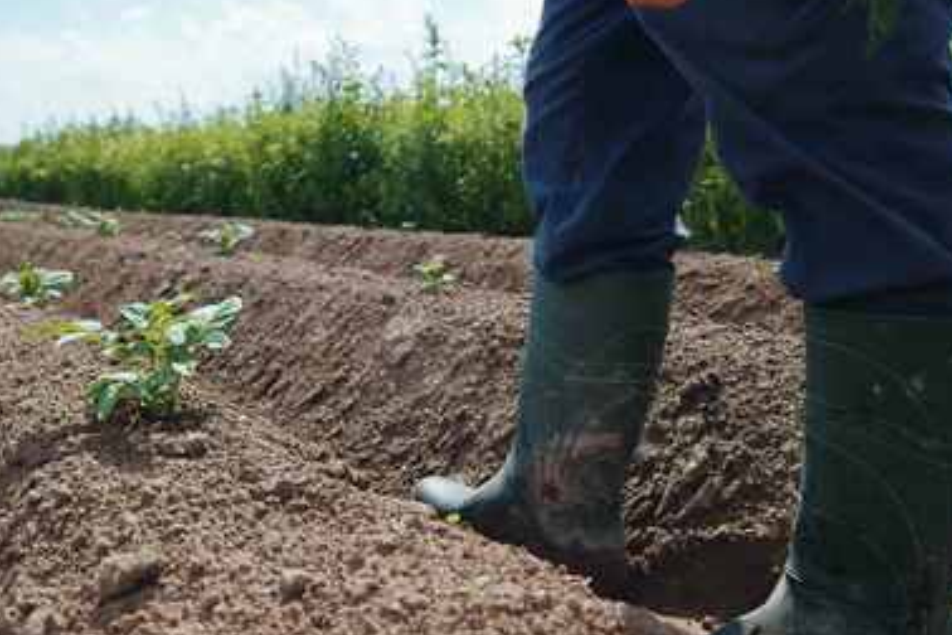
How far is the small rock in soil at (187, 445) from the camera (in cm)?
211.1
